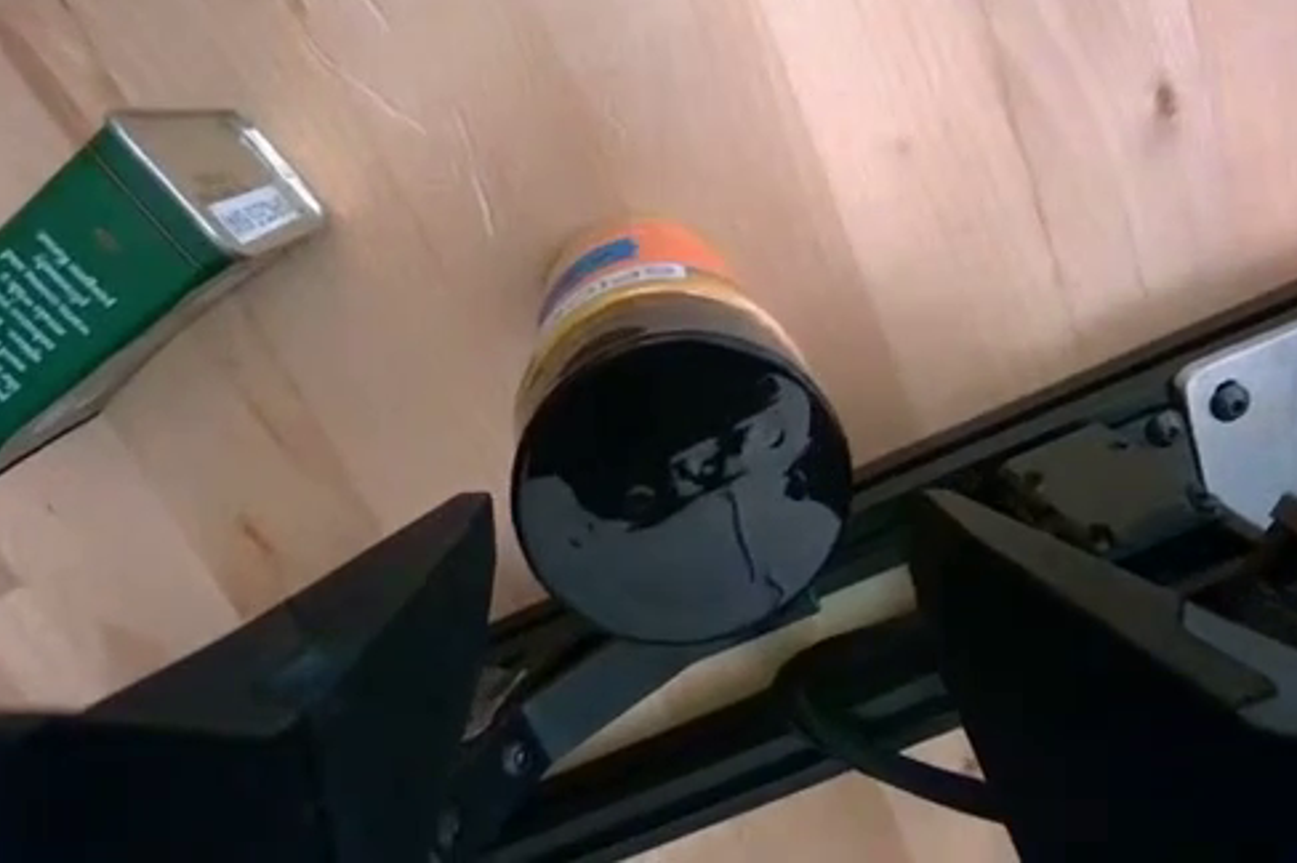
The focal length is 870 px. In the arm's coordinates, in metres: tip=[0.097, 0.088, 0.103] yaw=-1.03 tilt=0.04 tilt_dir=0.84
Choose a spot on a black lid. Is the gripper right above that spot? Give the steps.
Black lid: pixel (675, 448)
Going straight down, the gripper lands at: (714, 517)
Error right in the image ≈ -0.005 m
Error up in the image ≈ 0.010 m
Image right, in the arm's axes = (cos(yaw), sin(yaw)) = (cos(-1.03), sin(-1.03)) = (0.515, -0.857)
Image up, in the arm's axes = (-sin(yaw), cos(yaw)) = (0.857, 0.515)
Move = error right × image right + error up × image up = -0.005 × (0.515, -0.857) + 0.010 × (0.857, 0.515) = (0.006, 0.009) m
New position = tip + move = (0.097, 0.088) + (0.006, 0.009) = (0.103, 0.097) m
Distance to move = √(0.006² + 0.009²) = 0.011 m
Lined up (within 0.02 m)? 0.011 < 0.02, so yes
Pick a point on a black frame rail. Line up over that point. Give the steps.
Black frame rail: pixel (1066, 424)
Going straight down, the gripper lands at: (714, 517)
Error right in the image ≈ 0.093 m
Error up in the image ≈ -0.021 m (measured in the arm's xy plane; from this camera angle, the point appears above the landing spot)
Image right, in the arm's axes = (cos(yaw), sin(yaw)) = (cos(-1.03), sin(-1.03)) = (0.515, -0.857)
Image up, in the arm's axes = (-sin(yaw), cos(yaw)) = (0.857, 0.515)
Move = error right × image right + error up × image up = 0.093 × (0.515, -0.857) + (-0.021) × (0.857, 0.515) = (0.030, -0.091) m
New position = tip + move = (0.097, 0.088) + (0.030, -0.091) = (0.127, -0.003) m
Distance to move = √(0.030² + (-0.091)²) = 0.096 m
Lined up to begin with (within 0.02 m)? 0.096 ≥ 0.02, so no
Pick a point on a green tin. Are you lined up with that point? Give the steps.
Green tin: pixel (41, 304)
Going straight down, the gripper lands at: (714, 517)
Error right in the image ≈ -0.115 m
Error up in the image ≈ 0.019 m
Image right, in the arm's axes = (cos(yaw), sin(yaw)) = (cos(-1.03), sin(-1.03)) = (0.515, -0.857)
Image up, in the arm's axes = (-sin(yaw), cos(yaw)) = (0.857, 0.515)
Move = error right × image right + error up × image up = -0.115 × (0.515, -0.857) + 0.019 × (0.857, 0.515) = (-0.043, 0.108) m
New position = tip + move = (0.097, 0.088) + (-0.043, 0.108) = (0.054, 0.196) m
Distance to move = √((-0.043)² + 0.108²) = 0.116 m
Lined up (within 0.02 m)? 0.116 ≥ 0.02, so no
